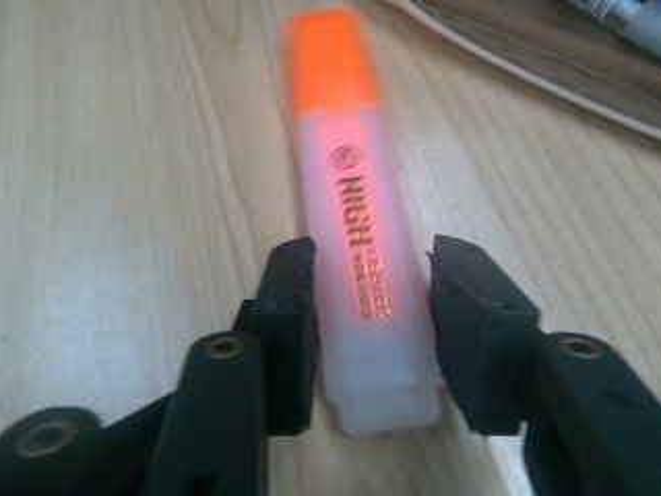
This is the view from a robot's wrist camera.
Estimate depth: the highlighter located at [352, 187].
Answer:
3.8 inches
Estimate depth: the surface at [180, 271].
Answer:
4.7 inches
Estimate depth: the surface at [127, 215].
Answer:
5.0 inches
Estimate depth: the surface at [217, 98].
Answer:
5.6 inches
